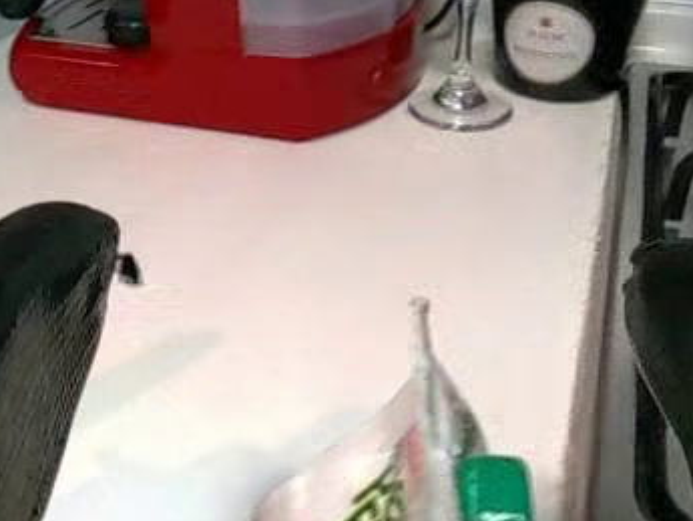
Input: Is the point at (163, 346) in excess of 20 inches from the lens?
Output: Nope.
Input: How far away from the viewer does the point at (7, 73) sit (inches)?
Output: Around 22.2 inches.
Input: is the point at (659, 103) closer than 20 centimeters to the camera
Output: Nope.
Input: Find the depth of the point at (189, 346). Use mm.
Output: Maybe 317 millimeters.
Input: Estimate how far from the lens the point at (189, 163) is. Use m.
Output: About 0.453 meters.
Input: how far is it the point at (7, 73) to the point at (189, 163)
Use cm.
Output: Roughly 20.7 centimeters in a straight line.
